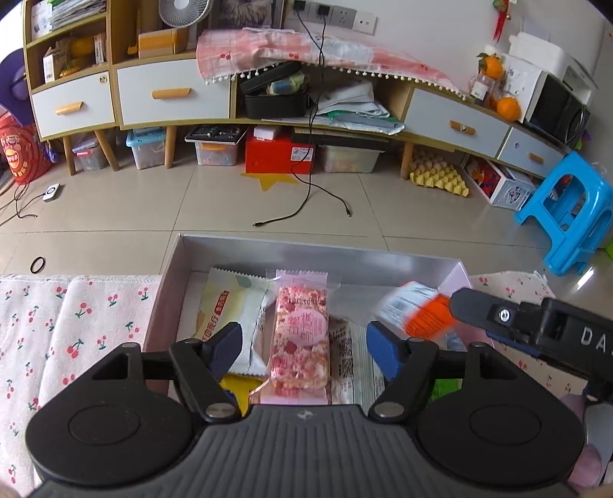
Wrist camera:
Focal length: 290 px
<question>For my lab report, what is the width of the pink peach-oolong packet located at <299, 364>, in cm?</question>
<answer>3.5cm.</answer>
